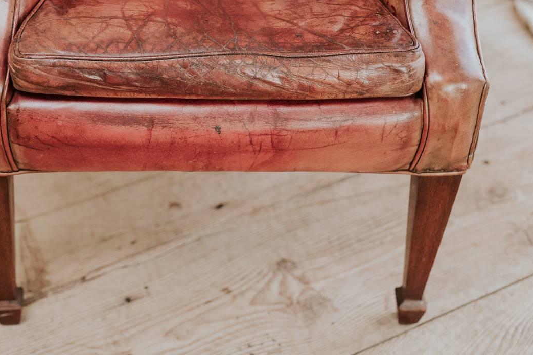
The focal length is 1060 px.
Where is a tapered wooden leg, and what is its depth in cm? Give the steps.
Position in the image: (423, 240)
Edges: (404, 323), (437, 175)
Apparent size = √((437 - 404)² + (323 - 175)²) = 152 px
Real size ≈ 21.3 cm
Depth = focal length × real size / apparent size = 1060 × 21.3 / 152 = 148.5 cm
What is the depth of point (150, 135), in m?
1.380
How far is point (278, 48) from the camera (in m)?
1.365
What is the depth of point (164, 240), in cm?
170.9
